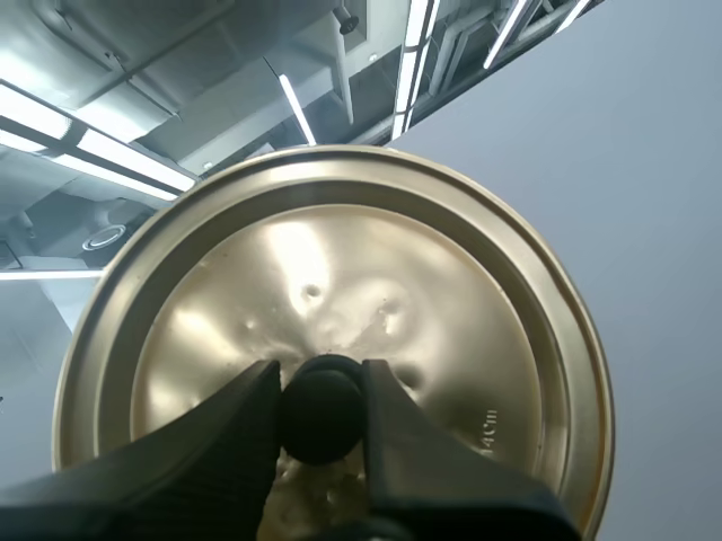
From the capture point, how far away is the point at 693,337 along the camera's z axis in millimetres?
393

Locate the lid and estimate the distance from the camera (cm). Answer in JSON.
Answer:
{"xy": [451, 304], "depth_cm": 14.9}

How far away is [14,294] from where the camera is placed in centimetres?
235.6

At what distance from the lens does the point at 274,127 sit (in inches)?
121.61

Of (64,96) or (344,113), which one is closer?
(64,96)

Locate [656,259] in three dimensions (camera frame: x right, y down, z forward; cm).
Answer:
(26.2, -0.4, 39.5)

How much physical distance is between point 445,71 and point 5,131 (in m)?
2.857

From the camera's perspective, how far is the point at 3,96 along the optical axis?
938 millimetres

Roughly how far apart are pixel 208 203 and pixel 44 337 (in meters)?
2.820

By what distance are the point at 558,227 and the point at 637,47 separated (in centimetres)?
22.6

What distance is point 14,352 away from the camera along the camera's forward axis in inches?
91.08

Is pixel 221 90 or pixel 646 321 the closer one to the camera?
pixel 646 321

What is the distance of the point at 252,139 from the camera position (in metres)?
3.023

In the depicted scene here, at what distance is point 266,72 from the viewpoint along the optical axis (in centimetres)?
245.7

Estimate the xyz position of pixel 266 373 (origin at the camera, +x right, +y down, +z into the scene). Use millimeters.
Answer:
(-26, 28, 113)

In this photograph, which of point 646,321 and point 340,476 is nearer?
point 340,476

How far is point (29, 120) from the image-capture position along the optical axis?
1.023 m

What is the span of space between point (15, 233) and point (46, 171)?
2.116ft
